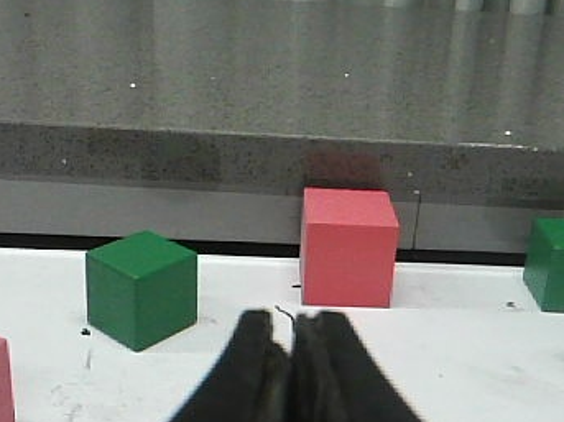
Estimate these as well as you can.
With the gripper opened to 5 inches, will the green cube fit between the fingers? (Y/N)

Y

Give me the depth of the green cube. Roughly is fine. Answer in a sentence.

It's roughly 18 inches from the lens.

